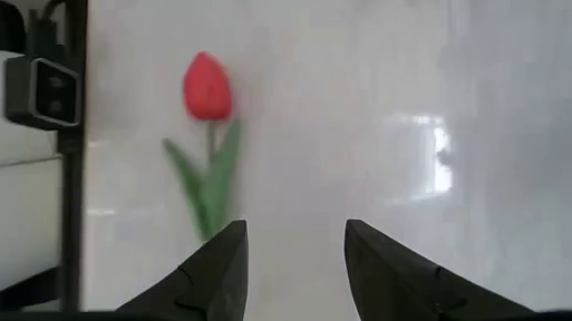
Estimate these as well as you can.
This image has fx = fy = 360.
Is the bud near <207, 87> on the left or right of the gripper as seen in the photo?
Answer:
Confirmed: left.
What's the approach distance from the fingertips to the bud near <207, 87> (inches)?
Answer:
About 6.1 inches along the axis.
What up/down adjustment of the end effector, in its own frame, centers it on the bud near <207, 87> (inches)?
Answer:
You'd move 1.0 inches up.
